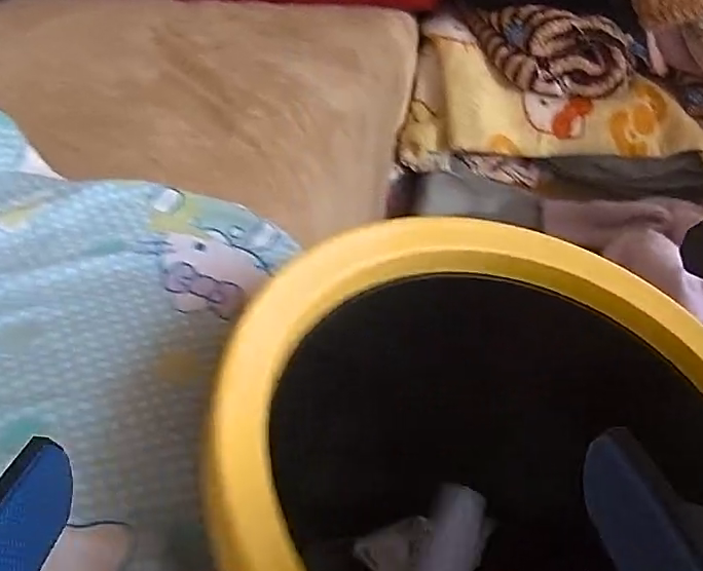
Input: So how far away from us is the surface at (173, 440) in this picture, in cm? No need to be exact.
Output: 24cm
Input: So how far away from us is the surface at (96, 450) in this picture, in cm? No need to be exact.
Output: 22cm
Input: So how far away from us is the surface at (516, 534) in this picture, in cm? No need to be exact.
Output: 37cm
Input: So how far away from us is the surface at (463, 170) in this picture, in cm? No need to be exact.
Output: 85cm
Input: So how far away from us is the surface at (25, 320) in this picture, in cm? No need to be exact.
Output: 25cm
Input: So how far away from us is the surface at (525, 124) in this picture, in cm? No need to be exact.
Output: 80cm
